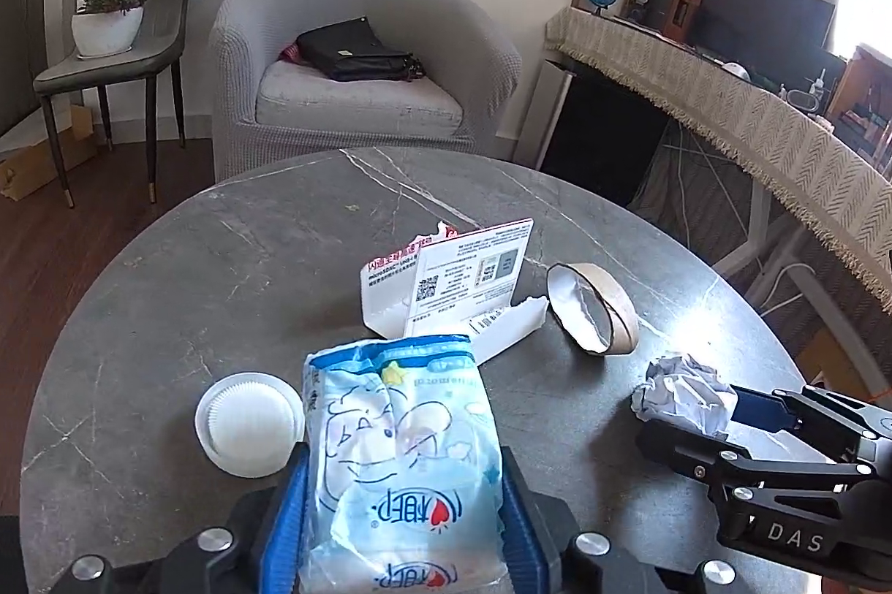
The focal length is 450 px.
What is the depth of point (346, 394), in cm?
12.1
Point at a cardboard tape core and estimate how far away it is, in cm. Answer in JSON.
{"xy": [573, 297], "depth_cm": 24.3}
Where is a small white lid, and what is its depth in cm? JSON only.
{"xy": [248, 419], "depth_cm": 14.8}
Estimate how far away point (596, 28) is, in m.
1.08
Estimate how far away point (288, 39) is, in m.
1.07
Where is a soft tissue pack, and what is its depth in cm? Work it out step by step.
Location: (406, 462)
Edges: (310, 471), (501, 464)
Apparent size = √((501 - 310)² + (471 - 464)²) = 191 px
True size ≈ 4.8 cm
Depth = focal length × true size / apparent size = 450 × 4.8 / 191 = 11.3 cm
